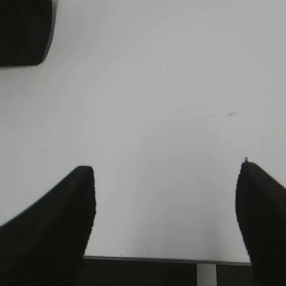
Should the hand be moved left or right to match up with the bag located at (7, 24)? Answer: Left.
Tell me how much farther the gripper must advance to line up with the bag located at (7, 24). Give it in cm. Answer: 30.9 cm.
